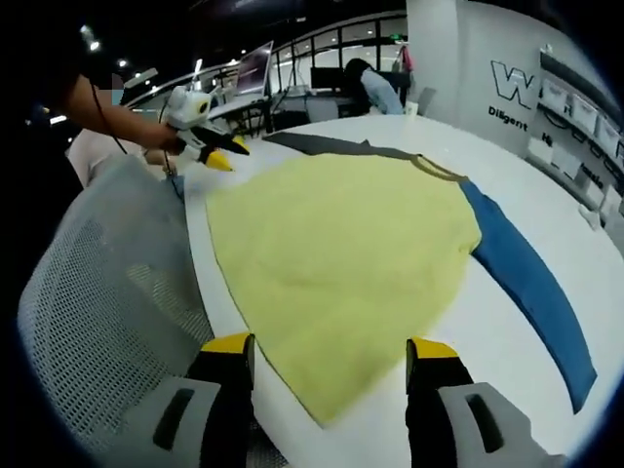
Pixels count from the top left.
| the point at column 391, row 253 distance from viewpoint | 21.0 centimetres |
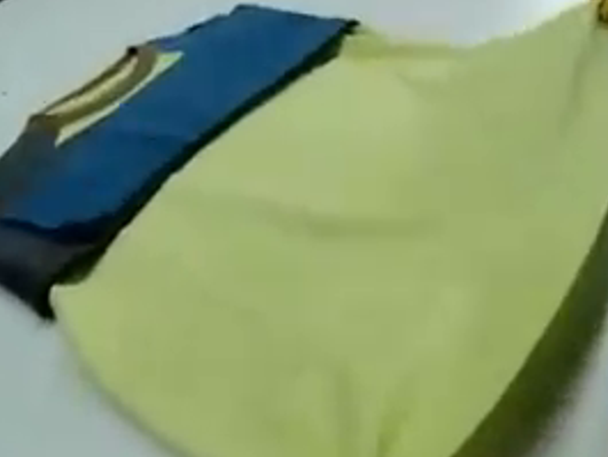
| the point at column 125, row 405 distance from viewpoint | 19.8 centimetres |
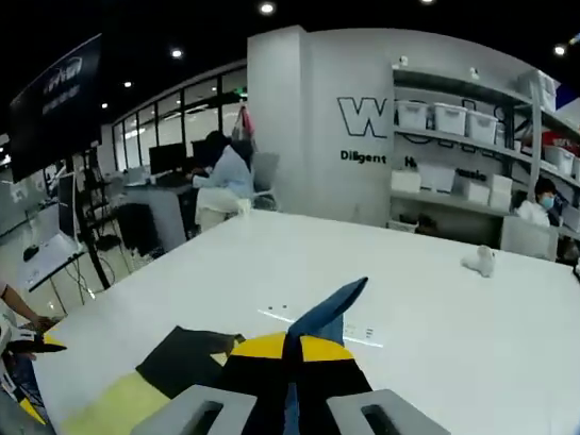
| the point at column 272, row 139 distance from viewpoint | 250.3 centimetres |
